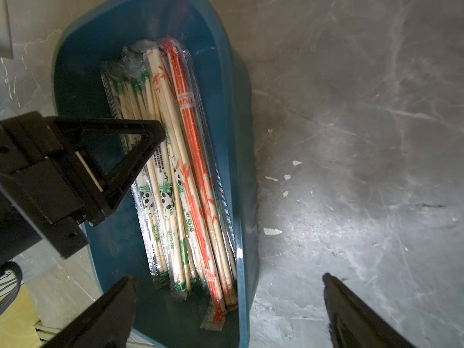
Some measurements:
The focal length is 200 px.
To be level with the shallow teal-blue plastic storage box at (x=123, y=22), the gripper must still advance 0.104 m.
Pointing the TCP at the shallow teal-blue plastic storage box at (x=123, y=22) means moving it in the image up.
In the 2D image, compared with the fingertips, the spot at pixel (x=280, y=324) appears lower.
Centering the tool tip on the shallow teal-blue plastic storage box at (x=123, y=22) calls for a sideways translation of 0.071 m left.
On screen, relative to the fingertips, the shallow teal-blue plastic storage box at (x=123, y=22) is higher.
